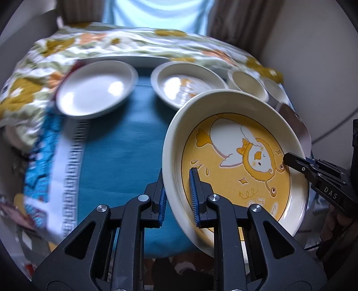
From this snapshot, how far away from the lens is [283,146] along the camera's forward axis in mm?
166

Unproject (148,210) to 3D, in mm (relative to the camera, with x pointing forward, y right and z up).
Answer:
(72, -18, -43)

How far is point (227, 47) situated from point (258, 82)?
846mm

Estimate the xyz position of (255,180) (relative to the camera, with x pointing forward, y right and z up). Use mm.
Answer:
(140, 89, -52)

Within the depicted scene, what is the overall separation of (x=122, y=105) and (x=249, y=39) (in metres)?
1.490

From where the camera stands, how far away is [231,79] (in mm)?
278

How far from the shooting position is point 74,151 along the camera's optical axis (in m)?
0.188

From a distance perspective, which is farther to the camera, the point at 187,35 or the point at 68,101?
the point at 187,35

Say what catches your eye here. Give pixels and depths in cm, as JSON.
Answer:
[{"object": "flowered blanket", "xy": [134, 45], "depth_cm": 69.8}, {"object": "teal-clothed table", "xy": [122, 145], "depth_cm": 21.5}, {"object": "plain white plate", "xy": [93, 89], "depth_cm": 26.0}]

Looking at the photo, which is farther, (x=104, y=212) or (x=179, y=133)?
(x=179, y=133)

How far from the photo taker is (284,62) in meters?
0.819

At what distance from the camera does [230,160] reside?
14.5cm

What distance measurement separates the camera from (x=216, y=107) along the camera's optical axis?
0.161 meters

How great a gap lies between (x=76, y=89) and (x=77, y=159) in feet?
0.574

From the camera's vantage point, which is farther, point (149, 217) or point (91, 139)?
point (91, 139)

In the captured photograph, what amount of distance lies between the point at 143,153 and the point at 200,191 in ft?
0.488

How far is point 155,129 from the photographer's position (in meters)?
0.242

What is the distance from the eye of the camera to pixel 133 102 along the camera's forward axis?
0.863ft
